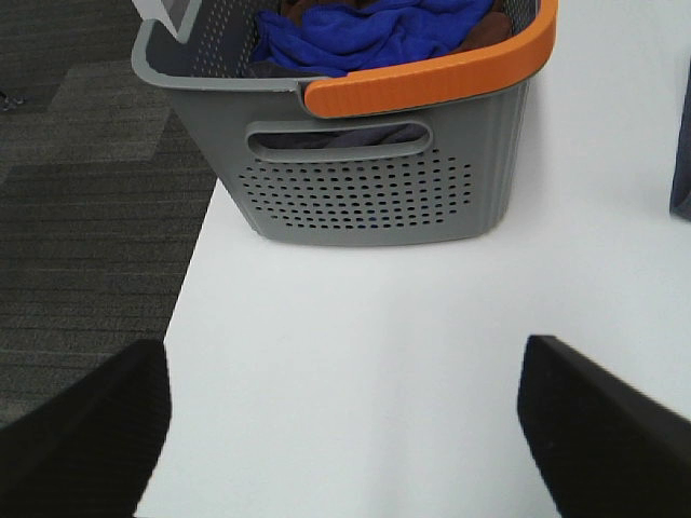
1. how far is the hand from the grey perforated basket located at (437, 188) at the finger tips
Close to 28.1cm.
